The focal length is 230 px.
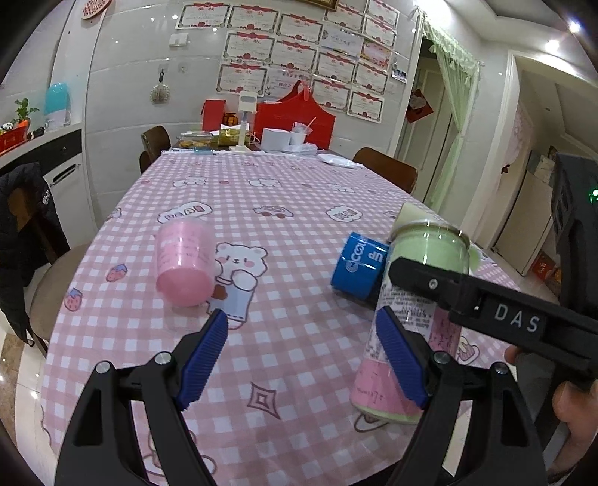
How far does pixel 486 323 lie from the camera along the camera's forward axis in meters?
0.062

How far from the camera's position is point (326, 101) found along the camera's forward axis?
121.7cm

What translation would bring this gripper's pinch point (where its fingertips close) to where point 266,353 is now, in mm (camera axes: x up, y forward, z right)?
(-52, 49, -28)

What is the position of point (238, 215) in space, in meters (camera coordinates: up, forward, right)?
(0.057, 0.370, -0.103)

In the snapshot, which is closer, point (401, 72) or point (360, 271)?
point (360, 271)

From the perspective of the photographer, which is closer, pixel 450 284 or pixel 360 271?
pixel 450 284

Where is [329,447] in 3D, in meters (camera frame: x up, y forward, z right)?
(-0.140, 0.118, 0.020)

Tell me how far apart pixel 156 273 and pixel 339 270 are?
17.5cm

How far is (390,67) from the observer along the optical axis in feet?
3.780

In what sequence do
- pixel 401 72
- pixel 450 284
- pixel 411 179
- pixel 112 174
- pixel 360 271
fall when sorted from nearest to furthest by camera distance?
1. pixel 450 284
2. pixel 360 271
3. pixel 411 179
4. pixel 112 174
5. pixel 401 72

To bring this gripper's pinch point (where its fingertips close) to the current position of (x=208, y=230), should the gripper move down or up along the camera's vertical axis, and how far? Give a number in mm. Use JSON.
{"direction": "up", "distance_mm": 56}

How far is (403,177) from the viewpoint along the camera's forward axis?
3.103 feet

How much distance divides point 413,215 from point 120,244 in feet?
1.447

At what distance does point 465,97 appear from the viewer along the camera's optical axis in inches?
55.02

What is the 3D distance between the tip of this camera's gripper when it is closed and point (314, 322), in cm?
9.7

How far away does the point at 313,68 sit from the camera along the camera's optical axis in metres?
1.061

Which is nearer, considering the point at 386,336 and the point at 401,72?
the point at 386,336

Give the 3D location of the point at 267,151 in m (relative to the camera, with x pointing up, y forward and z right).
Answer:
(0.380, 0.827, -0.129)

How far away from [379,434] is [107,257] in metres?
0.347

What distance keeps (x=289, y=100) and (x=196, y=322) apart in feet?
3.716

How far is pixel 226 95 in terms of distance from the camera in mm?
1015

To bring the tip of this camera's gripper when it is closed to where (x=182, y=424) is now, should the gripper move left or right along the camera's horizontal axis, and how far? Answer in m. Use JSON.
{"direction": "left", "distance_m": 0.033}

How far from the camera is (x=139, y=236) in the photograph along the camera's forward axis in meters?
0.270

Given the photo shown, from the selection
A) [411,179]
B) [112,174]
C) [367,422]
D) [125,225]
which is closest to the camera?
[367,422]

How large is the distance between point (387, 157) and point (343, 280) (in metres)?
1.039

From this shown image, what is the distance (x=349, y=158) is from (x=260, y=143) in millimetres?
778

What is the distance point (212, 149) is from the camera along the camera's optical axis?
0.696 m
